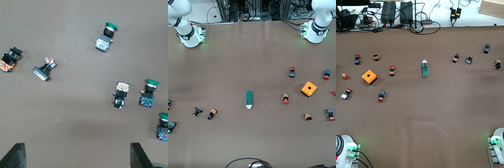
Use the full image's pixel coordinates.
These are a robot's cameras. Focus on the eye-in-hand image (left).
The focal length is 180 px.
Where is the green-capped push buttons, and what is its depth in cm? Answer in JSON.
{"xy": [147, 98], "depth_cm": 51.5}
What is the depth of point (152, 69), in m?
0.532
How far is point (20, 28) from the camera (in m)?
0.538
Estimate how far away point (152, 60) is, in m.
0.530
